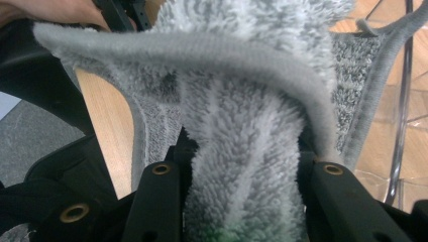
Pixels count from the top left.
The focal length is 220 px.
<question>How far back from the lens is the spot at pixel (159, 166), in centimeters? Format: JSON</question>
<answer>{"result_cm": 7.5}</answer>
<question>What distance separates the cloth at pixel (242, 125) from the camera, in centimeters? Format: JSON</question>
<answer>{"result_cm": 6.8}</answer>
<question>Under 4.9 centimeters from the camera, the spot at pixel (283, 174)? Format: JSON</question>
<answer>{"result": false}</answer>
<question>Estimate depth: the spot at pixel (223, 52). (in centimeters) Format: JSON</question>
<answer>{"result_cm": 6.4}</answer>
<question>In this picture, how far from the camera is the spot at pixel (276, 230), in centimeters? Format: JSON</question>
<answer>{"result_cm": 6.7}</answer>
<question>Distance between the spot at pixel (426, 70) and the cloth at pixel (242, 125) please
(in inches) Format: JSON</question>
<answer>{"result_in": 10.9}</answer>
